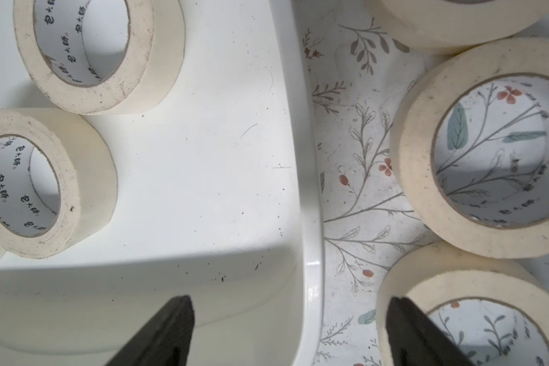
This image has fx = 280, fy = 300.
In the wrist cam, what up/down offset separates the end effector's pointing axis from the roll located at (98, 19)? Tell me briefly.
Just 8.0 cm up.
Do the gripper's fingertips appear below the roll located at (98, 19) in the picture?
Yes.
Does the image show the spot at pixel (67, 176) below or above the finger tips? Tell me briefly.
In the image, the spot at pixel (67, 176) is above the finger tips.
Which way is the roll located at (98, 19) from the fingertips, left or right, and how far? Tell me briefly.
Just about 16.6 cm left.
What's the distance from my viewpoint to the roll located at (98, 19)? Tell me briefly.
About 23.1 cm.
